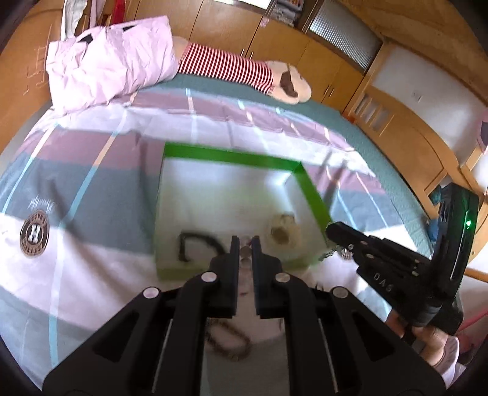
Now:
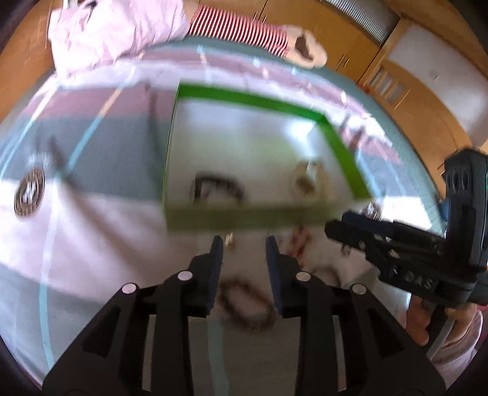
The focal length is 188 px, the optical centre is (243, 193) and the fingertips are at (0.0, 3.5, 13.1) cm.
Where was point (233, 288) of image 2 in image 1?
[214, 326]
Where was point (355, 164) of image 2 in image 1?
[332, 206]
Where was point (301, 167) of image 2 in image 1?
[276, 219]
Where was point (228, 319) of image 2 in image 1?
[211, 350]
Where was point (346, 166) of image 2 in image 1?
[319, 213]
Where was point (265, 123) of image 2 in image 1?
[245, 175]
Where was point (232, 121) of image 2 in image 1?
[214, 175]
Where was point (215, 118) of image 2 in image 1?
[199, 173]
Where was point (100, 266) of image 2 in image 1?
[104, 306]
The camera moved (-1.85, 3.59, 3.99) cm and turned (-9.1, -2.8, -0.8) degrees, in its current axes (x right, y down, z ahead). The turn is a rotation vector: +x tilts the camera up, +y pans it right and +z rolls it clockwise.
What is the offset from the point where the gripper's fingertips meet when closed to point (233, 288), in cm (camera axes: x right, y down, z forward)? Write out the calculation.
Match in image 1: (214, 326)
Lens distortion: too large to triangulate
Depth by eye ≈ 18.3 cm
Right of the camera ≈ -1.1 cm
Down from the camera ≈ 10.3 cm
From the fingertips = (right, down, depth) − fingertips = (-1.1, 10.3, 18.3) − (0.0, 3.5, 13.1) = (-1.1, 6.8, 5.2) cm
Between the fingers? no
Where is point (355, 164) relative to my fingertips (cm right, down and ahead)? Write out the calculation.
Match in image 1: (332, 206)
Lens distortion: too large to triangulate
Depth by eye ≈ 26.6 cm
Right of the camera ≈ 18.2 cm
Down from the camera ≈ -4.8 cm
From the fingertips = (right, down, depth) − fingertips = (18.2, -4.8, 26.6) − (0.0, 3.5, 13.1) = (18.2, -8.3, 13.5) cm
Between the fingers? no
